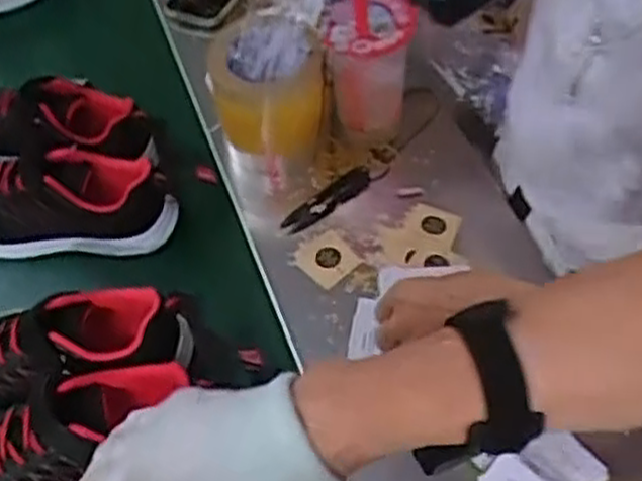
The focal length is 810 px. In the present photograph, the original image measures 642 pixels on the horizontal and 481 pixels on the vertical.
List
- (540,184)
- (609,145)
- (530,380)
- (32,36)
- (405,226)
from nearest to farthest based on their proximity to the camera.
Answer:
1. (530,380)
2. (609,145)
3. (540,184)
4. (405,226)
5. (32,36)

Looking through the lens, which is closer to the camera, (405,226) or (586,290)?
(586,290)

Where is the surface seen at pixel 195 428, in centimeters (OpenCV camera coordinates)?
(-5.7, 8.6, 36.9)

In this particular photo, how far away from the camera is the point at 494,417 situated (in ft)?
1.218

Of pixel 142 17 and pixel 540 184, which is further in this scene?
pixel 142 17

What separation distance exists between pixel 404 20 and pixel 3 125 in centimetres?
40.6

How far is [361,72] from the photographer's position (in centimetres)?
72.4

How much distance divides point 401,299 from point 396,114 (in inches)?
9.13

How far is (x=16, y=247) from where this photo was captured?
737 millimetres

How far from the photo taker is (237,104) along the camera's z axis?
724 millimetres

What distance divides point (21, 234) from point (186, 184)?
6.31 inches

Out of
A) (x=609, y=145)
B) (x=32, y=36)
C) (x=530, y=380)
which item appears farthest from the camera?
(x=32, y=36)

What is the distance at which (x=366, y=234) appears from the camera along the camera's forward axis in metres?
0.759

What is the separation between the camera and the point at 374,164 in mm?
788

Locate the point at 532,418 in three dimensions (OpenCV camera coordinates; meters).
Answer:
(0.095, 0.081, 0.369)

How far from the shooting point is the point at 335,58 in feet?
2.350

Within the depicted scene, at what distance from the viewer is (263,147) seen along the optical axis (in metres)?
0.776

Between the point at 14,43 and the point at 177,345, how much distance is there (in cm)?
49.3

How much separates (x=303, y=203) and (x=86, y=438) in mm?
305

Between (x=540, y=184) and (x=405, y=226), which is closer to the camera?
(x=540, y=184)

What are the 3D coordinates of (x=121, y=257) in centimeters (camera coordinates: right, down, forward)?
(-18.5, 1.5, 74.3)

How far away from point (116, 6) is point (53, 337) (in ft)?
1.579

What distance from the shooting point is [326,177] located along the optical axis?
789mm
